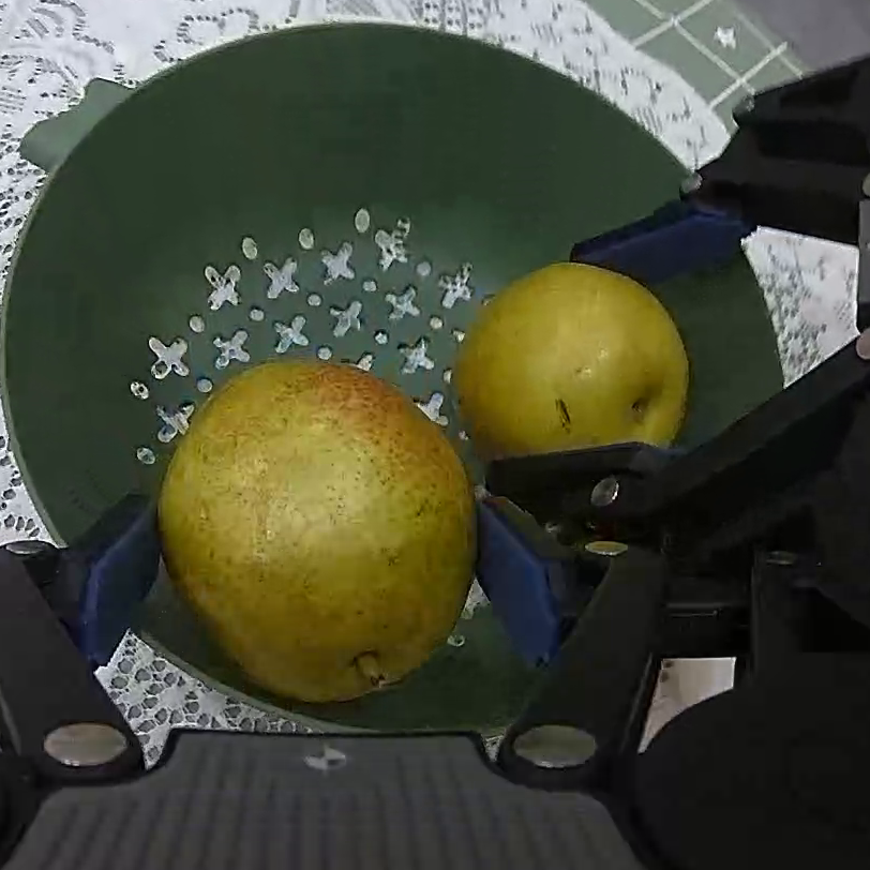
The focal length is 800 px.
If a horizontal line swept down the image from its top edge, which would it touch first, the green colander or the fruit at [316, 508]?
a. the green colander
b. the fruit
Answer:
a.
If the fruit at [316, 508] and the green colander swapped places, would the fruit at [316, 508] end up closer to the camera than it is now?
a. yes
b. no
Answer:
b.
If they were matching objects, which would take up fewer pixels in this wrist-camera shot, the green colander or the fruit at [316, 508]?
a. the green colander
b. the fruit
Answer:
a.
